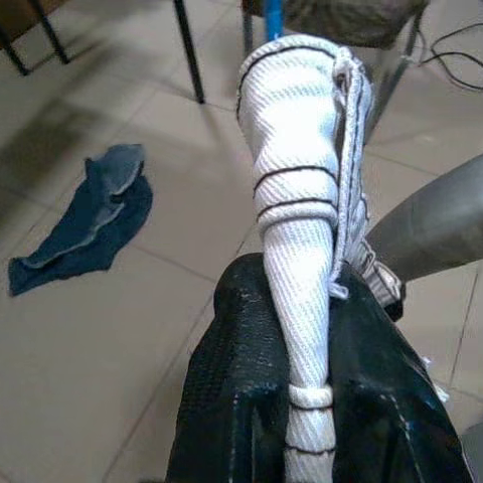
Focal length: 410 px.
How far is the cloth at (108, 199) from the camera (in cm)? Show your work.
Real span: about 42.6 cm
Edges: (47, 282), (144, 153)
Apparent span = sqrt((144 - 47)^2 + (282 - 153)^2) = 161 px
Distance from the camera = focal length * real span / apparent span = 410 * 42.6 / 161 = 108.5 cm
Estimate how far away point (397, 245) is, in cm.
44.2
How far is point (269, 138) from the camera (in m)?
0.073
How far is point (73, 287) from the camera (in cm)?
97.3
